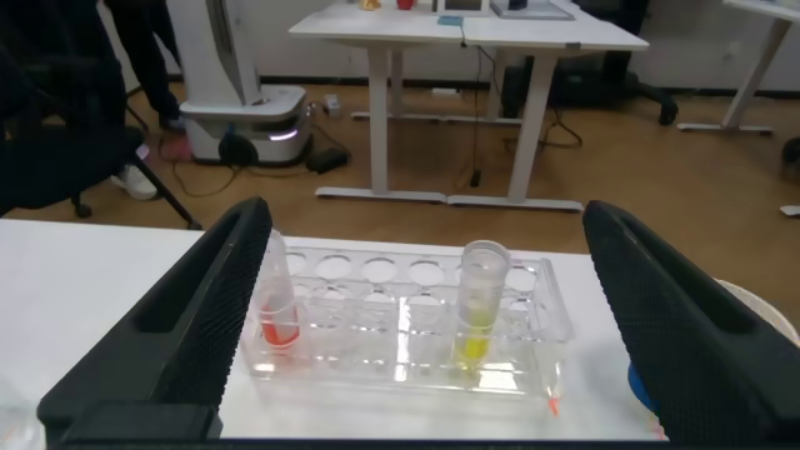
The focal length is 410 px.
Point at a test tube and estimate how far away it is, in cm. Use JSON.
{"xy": [484, 258], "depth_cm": 25.9}
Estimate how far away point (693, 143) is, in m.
2.347
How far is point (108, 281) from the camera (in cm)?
40.9
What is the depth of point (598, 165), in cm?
212.8
